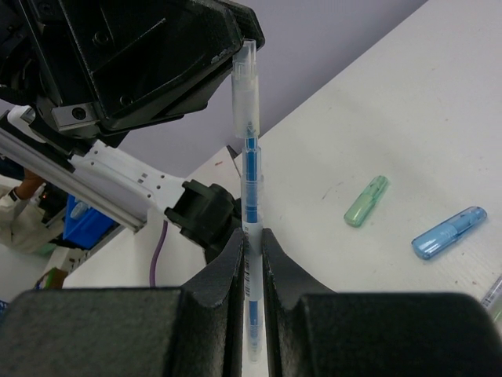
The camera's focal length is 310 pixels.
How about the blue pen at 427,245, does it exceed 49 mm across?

no

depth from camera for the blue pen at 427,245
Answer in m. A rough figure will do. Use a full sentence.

In this image, the depth of the blue pen at 427,245 is roughly 0.35 m.

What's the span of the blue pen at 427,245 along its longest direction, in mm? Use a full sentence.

The maximum extent of the blue pen at 427,245 is roughly 86 mm.

